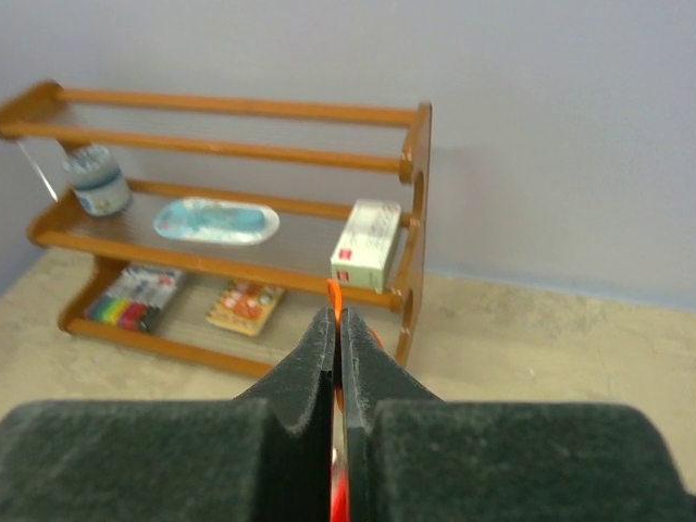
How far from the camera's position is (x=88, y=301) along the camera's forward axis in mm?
691

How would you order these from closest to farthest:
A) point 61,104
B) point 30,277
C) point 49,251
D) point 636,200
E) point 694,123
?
point 694,123, point 636,200, point 61,104, point 30,277, point 49,251

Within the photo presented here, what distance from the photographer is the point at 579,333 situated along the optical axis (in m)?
0.623

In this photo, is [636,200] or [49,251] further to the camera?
[49,251]

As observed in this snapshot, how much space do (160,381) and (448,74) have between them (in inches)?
20.43

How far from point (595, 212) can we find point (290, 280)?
1.250 feet

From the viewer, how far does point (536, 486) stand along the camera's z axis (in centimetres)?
3.0

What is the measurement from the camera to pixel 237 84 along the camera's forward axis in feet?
1.942

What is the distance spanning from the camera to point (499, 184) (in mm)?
592

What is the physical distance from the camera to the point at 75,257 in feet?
2.662

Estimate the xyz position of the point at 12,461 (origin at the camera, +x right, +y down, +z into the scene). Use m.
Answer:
(-0.023, 0.014, 0.031)

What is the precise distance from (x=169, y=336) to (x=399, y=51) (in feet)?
1.582

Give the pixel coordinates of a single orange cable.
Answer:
(334,294)

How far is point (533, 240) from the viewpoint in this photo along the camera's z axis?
63.7cm

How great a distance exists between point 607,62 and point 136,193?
23.38 inches

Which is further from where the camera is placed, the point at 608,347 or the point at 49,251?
the point at 49,251

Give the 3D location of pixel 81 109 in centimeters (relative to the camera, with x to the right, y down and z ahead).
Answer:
(-33.4, -19.0, 58.5)

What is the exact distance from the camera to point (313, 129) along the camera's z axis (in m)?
0.507
